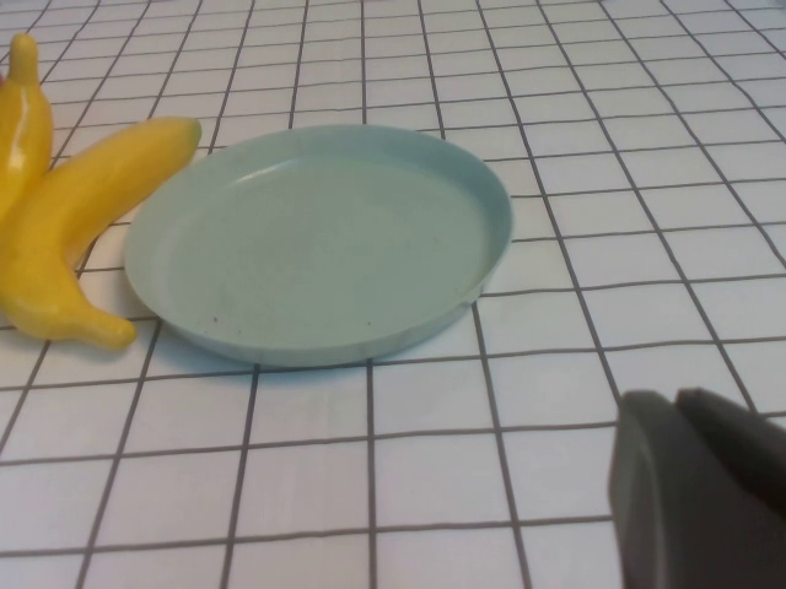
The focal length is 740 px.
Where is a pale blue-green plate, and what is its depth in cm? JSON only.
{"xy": [317, 246], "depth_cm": 37.0}
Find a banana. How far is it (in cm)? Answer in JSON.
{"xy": [50, 227], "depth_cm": 33.7}
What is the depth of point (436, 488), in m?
0.264
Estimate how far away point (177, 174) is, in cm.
39.1
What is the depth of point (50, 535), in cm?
25.3
